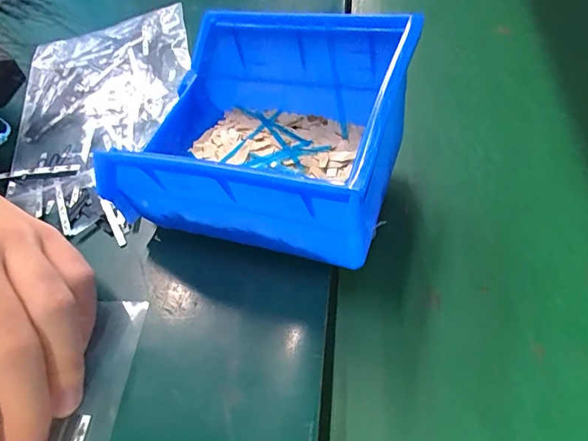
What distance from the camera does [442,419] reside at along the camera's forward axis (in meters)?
0.187

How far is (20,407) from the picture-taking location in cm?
17.9

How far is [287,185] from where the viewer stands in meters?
0.159

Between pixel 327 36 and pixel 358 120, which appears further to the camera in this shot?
pixel 358 120

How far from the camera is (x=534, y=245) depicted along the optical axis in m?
0.229

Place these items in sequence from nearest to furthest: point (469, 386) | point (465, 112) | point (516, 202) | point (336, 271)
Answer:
point (469, 386) → point (336, 271) → point (516, 202) → point (465, 112)

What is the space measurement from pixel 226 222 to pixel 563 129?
0.214 meters

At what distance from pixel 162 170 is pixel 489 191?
0.179m

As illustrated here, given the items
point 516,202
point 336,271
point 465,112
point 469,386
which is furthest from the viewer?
point 465,112

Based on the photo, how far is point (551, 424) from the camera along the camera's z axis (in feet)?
0.596

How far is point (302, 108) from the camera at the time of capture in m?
0.258

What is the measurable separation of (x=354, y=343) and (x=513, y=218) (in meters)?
0.113

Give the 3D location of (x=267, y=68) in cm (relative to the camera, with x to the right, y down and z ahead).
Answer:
(-1.5, -8.5, 24.7)

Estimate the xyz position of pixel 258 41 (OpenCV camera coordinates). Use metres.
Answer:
(-0.019, -0.096, 0.236)

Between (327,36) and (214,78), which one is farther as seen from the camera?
(214,78)

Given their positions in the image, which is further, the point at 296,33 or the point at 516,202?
the point at 516,202

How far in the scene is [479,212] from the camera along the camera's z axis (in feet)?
0.808

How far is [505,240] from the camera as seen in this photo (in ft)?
0.767

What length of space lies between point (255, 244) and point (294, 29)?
0.363ft

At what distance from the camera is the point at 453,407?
0.188 metres

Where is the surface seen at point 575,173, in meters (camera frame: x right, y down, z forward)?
(0.160, -0.026, 0.252)

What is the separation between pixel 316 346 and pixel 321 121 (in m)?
0.128
